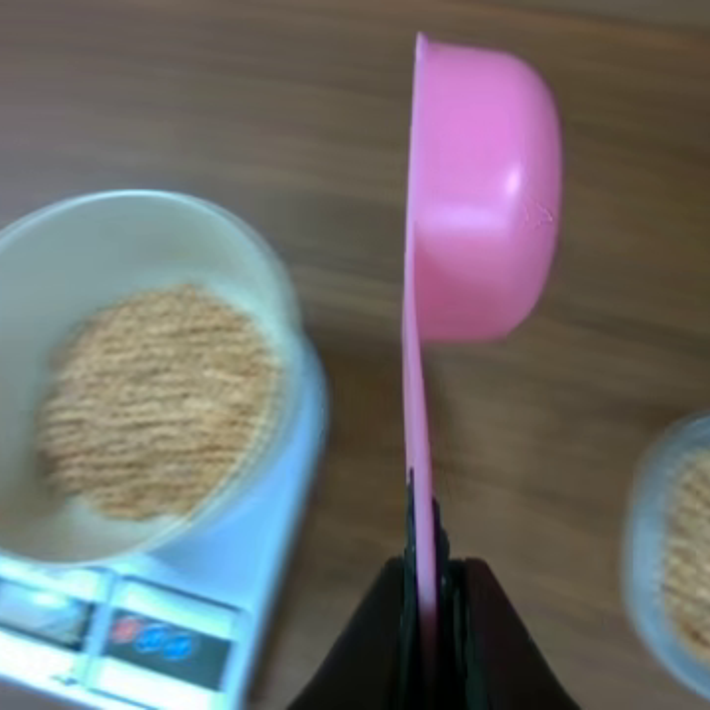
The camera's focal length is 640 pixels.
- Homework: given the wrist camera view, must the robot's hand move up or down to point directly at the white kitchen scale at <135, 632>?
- Down.
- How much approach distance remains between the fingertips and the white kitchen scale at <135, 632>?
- ~15.3 cm.
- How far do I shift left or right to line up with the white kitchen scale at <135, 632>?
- Left by 14.8 cm.
